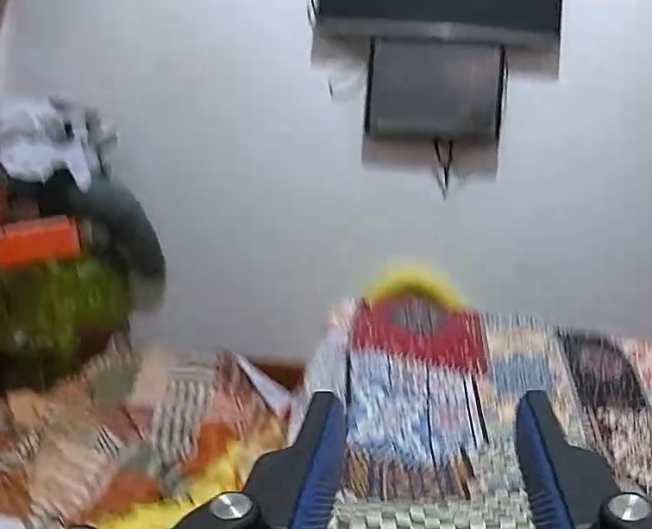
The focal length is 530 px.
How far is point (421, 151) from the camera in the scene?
1.581m

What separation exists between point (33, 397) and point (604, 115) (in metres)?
1.706

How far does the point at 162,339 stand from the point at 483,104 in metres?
1.378

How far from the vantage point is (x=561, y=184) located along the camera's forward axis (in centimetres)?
151.8

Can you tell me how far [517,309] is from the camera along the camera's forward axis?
64.76 inches

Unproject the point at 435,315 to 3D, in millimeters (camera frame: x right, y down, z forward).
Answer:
(203, 96, 976)

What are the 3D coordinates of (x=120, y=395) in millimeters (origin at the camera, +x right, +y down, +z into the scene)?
(-466, 282, 1092)

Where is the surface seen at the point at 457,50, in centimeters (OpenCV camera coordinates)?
(36.2, -62.9, 142.4)

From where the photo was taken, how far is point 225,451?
0.979 metres

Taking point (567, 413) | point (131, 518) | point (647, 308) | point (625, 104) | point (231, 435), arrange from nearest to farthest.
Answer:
point (131, 518) → point (567, 413) → point (231, 435) → point (625, 104) → point (647, 308)

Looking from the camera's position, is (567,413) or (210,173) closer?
(567,413)

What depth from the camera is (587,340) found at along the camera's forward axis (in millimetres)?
928

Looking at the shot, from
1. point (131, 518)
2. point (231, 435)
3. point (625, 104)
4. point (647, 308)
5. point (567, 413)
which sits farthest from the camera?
point (647, 308)

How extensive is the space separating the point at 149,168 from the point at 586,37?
1497 mm

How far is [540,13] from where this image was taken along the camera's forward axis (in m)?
1.351

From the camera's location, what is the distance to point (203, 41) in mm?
1631

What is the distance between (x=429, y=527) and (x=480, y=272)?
1261 mm

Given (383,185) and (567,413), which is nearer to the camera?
(567,413)

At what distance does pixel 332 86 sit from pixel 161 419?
1.087 meters

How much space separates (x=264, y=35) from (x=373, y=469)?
1.392 m

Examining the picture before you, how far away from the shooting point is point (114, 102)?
1730 mm

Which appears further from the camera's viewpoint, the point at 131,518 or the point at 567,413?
the point at 567,413

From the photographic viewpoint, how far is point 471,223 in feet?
5.266
